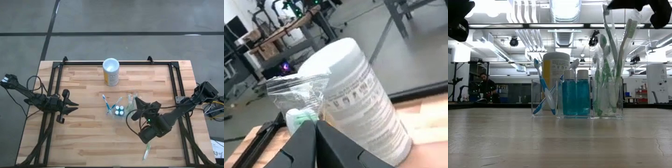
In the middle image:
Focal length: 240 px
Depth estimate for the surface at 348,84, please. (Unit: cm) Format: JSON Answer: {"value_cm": 34.8}
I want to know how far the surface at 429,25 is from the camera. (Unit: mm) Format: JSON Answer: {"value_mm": 3064}
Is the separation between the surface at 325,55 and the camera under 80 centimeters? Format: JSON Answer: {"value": true}
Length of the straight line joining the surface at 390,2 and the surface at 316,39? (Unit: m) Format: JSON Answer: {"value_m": 1.163}
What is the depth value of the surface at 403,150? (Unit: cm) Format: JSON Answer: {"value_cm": 41.4}
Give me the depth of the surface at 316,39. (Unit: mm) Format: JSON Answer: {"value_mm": 3620}
